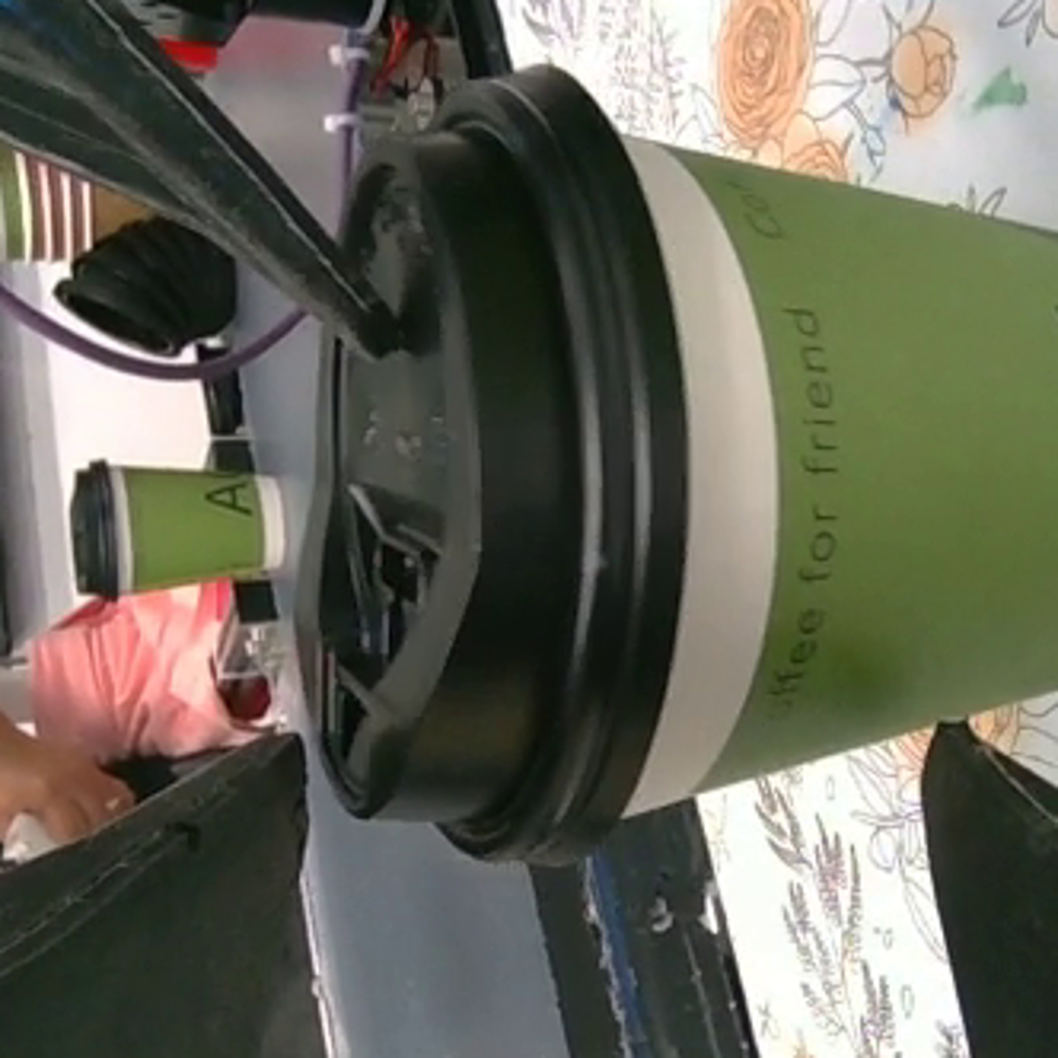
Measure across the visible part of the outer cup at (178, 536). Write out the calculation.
Real size ≈ 7.2 cm
Edges: (178, 470), (178, 584)
Size in pixels = 584 - 470 = 114 px
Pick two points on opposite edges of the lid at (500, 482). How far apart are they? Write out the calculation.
Real size ≈ 8.7 cm
Edges: (461, 846), (546, 70)
Size in pixels = √((546 - 461)² + (846 - 70)²) = 781 px
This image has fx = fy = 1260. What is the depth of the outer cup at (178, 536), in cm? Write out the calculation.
Depth = focal length · real size / size in pixels = 1260 · 7.2 / 114 = 79.6 cm
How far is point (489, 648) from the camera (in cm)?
11.6
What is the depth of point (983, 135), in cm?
22.1
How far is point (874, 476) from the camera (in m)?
0.127
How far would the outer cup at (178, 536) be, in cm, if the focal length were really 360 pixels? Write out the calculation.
Depth = focal length · real size / size in pixels = 360 · 7.2 / 114 = 22.7 cm
